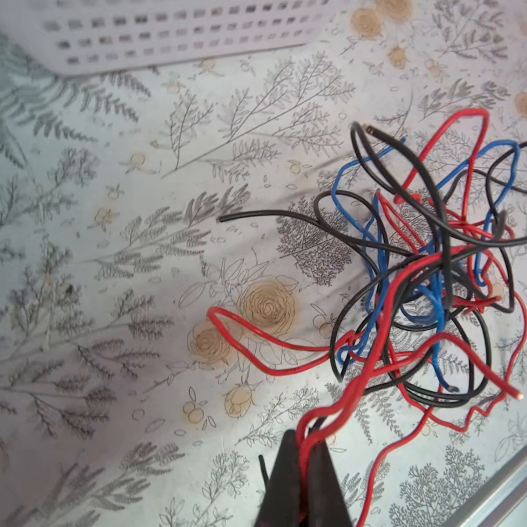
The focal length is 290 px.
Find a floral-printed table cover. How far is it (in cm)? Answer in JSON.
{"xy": [84, 410], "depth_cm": 16.7}
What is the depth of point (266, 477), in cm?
18.4
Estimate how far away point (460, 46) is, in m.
0.28
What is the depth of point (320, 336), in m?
0.21
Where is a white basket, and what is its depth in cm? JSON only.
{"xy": [81, 37], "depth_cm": 15.7}
